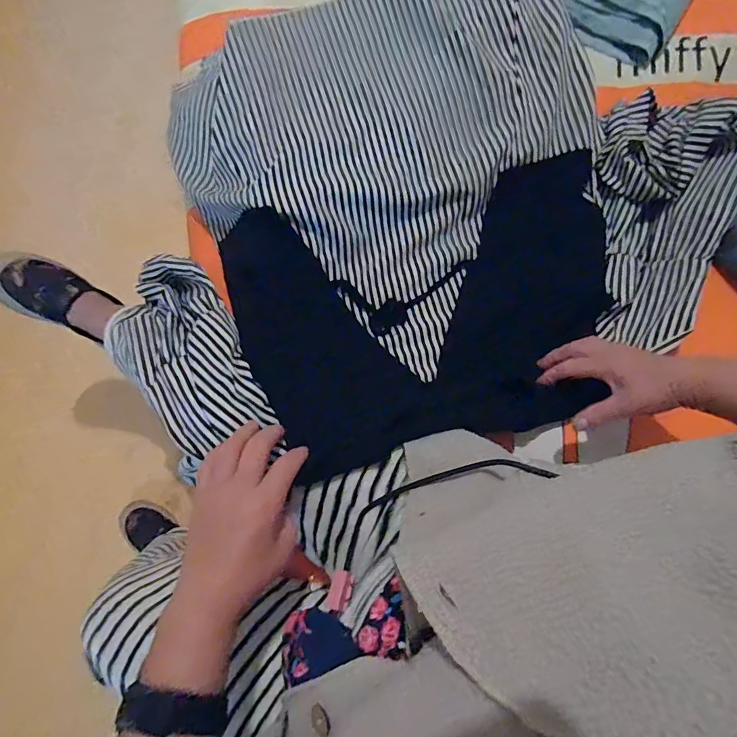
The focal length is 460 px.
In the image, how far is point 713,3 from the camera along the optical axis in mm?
708

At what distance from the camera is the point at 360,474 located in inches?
16.84

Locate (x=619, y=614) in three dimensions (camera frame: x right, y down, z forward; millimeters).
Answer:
(97, 96, 179)

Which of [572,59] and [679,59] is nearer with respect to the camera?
[572,59]

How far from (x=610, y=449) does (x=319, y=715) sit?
41.7cm

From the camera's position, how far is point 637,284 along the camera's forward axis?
1.847 feet

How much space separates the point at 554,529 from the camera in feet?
0.703

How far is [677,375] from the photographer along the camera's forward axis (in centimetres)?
40.5

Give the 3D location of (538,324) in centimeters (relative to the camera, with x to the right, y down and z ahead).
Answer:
(20.4, -5.2, 55.5)

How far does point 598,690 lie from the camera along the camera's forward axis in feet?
0.557

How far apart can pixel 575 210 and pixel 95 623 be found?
728 mm

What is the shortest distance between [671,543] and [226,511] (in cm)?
28.8

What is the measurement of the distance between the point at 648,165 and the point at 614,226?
91mm

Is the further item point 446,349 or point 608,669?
point 446,349

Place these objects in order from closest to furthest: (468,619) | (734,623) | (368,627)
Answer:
(734,623) < (468,619) < (368,627)

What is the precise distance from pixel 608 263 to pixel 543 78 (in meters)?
0.238

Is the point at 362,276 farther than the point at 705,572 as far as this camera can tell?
Yes

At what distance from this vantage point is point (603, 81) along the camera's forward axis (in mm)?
666

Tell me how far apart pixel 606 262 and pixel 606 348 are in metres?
0.136

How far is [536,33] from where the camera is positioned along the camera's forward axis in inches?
22.24

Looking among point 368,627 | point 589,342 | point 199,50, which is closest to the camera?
point 368,627

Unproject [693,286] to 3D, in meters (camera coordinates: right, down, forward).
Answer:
(0.375, -0.095, 0.534)

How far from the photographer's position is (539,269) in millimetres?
566
